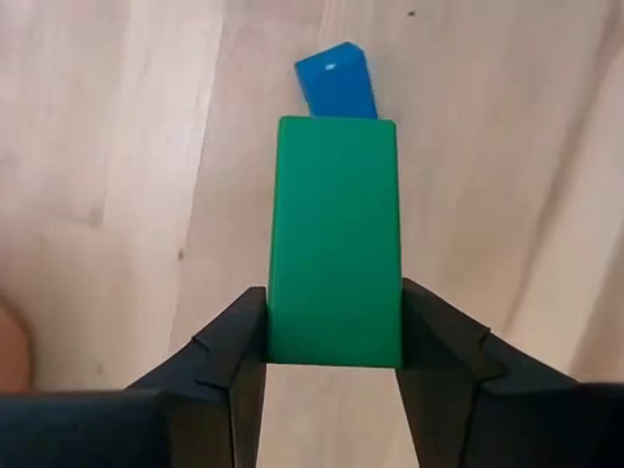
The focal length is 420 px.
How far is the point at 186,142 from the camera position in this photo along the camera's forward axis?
0.21 meters

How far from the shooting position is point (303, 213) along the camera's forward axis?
96 millimetres

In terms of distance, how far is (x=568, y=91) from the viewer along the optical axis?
0.746 ft

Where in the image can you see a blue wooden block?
[334,79]

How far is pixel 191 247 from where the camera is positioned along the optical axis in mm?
226

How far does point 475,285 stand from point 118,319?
7.96 inches

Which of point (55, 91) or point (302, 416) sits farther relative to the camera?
point (302, 416)

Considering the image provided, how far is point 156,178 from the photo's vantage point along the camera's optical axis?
8.56 inches

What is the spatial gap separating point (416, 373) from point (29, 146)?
0.22 m

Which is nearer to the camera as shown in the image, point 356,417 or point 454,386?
point 454,386

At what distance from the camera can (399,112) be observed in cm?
22.2

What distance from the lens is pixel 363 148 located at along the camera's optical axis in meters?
0.10

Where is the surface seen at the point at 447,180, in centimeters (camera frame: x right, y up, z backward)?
(7.2, 2.9, -23.1)

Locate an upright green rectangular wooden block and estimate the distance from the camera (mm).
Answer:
[334,241], 94 mm

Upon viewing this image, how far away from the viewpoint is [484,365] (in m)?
0.07

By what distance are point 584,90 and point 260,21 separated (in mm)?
170

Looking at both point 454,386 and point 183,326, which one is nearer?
point 454,386

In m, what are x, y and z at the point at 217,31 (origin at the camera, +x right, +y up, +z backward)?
(-0.047, 0.101, -0.207)

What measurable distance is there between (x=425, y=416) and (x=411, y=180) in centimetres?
17.0
